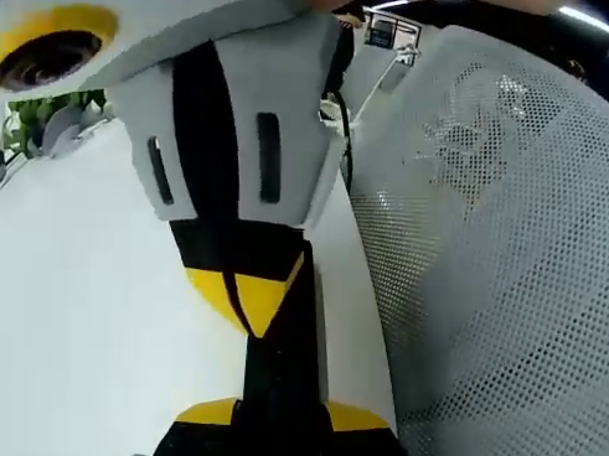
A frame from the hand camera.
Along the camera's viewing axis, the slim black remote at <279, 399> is 9.9 cm out.
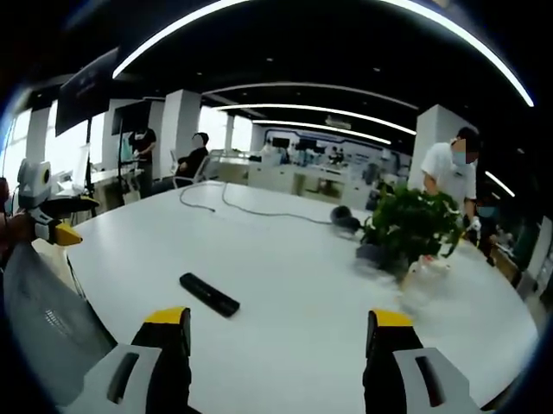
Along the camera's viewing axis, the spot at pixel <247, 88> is 346.2 cm out.
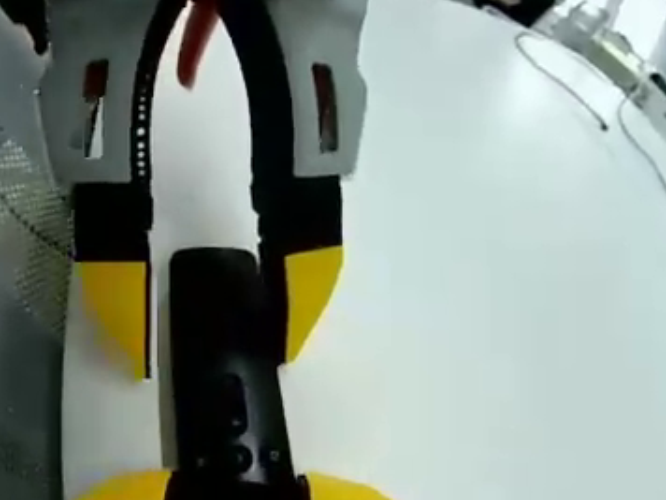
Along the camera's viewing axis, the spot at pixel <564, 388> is 17.7 cm out.
